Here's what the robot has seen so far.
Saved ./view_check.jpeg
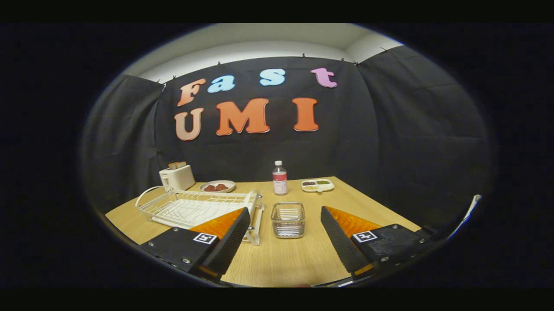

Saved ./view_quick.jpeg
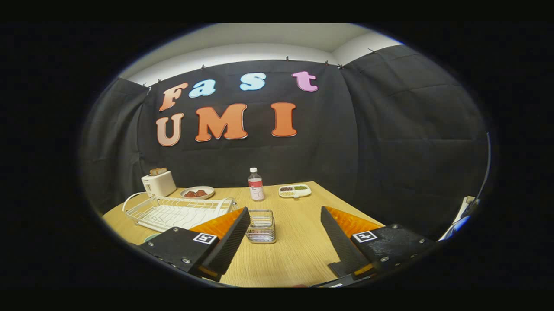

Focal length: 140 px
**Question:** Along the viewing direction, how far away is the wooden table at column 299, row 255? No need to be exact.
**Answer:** 26 cm

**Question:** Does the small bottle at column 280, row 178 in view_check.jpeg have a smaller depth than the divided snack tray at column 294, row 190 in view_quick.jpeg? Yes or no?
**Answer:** Yes

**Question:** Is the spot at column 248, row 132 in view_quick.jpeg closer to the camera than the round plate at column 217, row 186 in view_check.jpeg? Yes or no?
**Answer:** No

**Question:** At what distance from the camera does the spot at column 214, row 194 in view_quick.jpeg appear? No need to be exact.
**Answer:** 67 cm

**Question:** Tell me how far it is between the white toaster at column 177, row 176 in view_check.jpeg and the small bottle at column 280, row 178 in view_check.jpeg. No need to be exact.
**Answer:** 53 cm

